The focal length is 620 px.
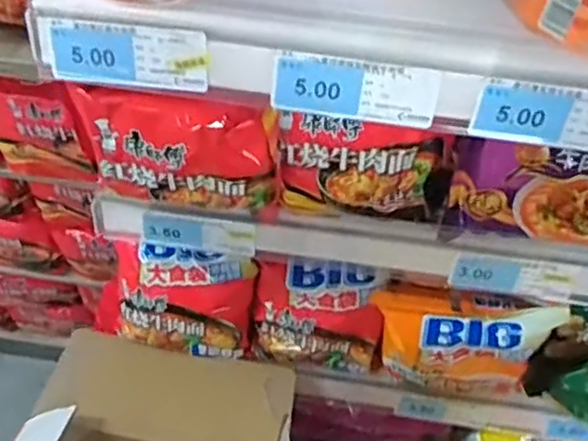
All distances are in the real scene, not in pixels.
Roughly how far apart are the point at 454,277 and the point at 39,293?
96.8 centimetres

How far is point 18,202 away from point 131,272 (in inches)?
16.72

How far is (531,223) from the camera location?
477 mm

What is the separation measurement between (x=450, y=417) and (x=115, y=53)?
0.533 meters

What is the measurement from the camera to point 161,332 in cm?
63.3

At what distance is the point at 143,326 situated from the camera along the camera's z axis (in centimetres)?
63.4

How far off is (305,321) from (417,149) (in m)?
0.238

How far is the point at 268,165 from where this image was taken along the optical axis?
43.3cm

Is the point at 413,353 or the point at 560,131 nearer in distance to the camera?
the point at 560,131

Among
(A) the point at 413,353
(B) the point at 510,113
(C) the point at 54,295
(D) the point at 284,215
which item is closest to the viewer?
(B) the point at 510,113

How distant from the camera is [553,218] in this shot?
0.472 meters

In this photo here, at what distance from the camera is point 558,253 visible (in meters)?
0.495

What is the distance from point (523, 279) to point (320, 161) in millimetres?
202

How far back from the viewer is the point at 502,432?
2.307 ft

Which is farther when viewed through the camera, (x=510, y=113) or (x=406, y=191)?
(x=406, y=191)

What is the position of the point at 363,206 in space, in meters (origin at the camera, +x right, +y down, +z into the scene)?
(0.054, -0.011, 0.483)

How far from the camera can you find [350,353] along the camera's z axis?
637 mm

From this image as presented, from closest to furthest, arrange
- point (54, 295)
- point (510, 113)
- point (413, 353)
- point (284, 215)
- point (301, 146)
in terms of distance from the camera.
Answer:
point (510, 113) → point (301, 146) → point (284, 215) → point (413, 353) → point (54, 295)

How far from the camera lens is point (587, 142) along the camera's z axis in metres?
0.374

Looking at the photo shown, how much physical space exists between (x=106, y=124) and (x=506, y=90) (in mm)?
255

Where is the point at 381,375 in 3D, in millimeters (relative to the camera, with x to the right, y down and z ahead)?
(93, 166, 664)

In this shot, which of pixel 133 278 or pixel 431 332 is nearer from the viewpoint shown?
pixel 431 332

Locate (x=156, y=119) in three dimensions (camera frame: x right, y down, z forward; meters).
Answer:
(-0.091, -0.066, 0.403)
